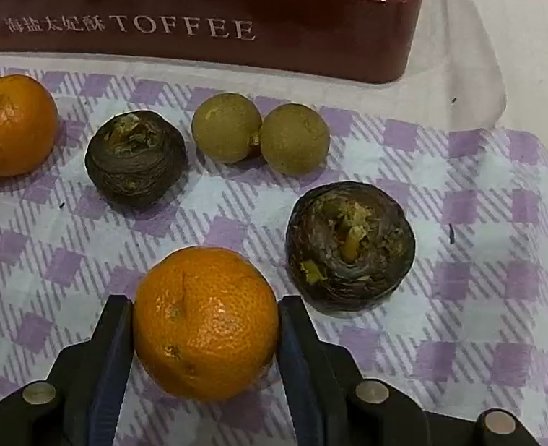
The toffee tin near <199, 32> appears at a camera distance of 160 millimetres.
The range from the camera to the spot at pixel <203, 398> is 106 millimetres.
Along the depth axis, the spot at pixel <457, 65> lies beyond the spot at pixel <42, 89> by 24 millimetres.
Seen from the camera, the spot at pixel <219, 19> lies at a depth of 152 millimetres.
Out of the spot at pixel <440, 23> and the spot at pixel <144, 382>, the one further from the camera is the spot at pixel <440, 23>.
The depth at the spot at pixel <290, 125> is 138 millimetres.
